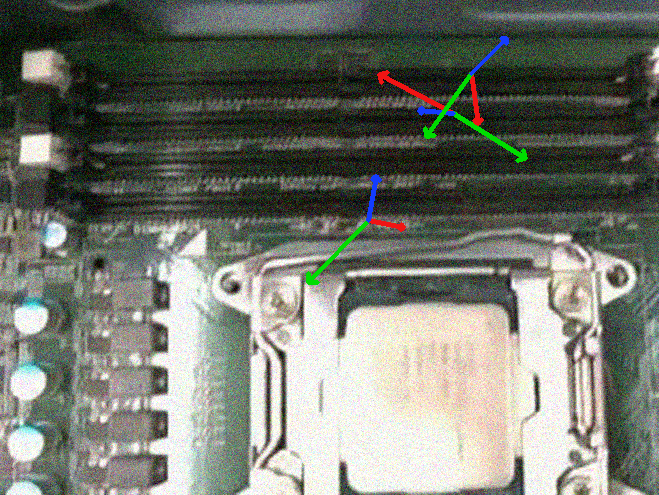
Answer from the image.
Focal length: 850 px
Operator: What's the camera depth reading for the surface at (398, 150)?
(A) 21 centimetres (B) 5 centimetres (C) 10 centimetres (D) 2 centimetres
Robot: A
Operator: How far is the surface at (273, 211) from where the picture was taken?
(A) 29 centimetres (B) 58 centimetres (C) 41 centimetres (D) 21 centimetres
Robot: D
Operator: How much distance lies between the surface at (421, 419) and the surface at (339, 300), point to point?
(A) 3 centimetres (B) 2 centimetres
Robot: A
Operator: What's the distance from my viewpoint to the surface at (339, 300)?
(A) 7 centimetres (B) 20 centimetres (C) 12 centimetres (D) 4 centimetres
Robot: B
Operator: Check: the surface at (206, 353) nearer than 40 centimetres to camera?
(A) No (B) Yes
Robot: B
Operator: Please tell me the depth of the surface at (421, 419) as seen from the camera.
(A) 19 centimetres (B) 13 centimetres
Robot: A
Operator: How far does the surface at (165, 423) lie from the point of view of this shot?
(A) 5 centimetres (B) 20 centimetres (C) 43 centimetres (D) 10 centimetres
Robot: B
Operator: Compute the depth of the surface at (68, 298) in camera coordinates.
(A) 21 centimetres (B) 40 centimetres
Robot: A
